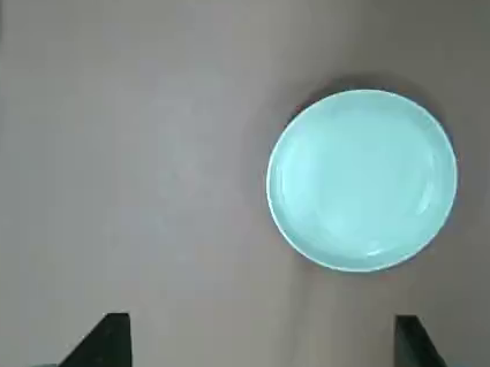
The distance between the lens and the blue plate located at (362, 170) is 49 cm.
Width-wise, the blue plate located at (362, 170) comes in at 20 cm.
